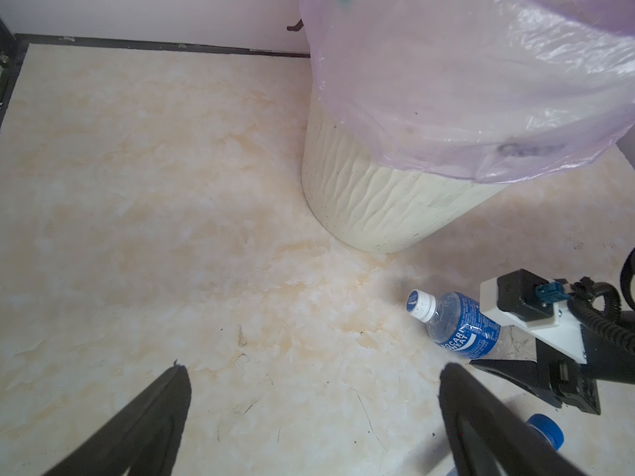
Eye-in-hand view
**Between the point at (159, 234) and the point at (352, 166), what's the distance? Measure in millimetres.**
roughly 252 mm

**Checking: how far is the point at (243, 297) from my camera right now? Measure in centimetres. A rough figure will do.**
34 cm from the camera.

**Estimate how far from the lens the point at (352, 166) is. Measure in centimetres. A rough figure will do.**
Approximately 26 cm.

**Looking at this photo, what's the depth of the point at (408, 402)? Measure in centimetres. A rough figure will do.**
I'd estimate 33 cm.

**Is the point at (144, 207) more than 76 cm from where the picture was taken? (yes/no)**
No.

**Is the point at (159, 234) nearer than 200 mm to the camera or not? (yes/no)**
No.

